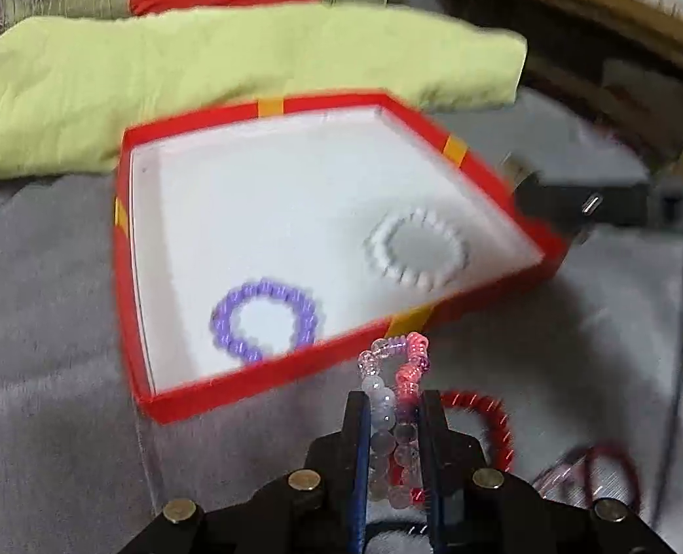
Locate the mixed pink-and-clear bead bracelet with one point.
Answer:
[397, 375]

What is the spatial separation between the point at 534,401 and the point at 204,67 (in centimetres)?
37.9

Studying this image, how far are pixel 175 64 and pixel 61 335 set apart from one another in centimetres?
25.7

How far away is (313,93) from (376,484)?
35.3cm

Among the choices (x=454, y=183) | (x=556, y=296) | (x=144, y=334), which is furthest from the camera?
(x=454, y=183)

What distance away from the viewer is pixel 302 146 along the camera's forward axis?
0.34 meters

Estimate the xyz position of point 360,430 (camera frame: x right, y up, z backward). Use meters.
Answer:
(0.004, -0.038, -0.096)

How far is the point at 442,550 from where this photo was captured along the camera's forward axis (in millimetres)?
59

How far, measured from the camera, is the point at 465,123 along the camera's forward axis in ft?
1.44

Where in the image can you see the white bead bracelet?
[415,250]

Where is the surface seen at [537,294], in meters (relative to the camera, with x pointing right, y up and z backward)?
(0.130, -0.010, -0.244)

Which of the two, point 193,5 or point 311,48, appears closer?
point 311,48

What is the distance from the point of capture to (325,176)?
30.7cm

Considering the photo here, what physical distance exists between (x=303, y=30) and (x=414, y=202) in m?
0.27

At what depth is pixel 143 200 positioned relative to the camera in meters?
0.28

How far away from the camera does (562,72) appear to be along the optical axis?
0.73m

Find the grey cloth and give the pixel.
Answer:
(9, 440)

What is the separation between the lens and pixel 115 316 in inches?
8.36

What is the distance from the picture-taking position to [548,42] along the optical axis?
0.80 meters

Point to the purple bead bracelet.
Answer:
(264, 319)

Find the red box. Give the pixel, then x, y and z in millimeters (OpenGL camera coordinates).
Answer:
(284, 375), at (-27, -45, -183)

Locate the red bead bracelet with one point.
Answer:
[487, 420]

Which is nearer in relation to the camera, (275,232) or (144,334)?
(144,334)
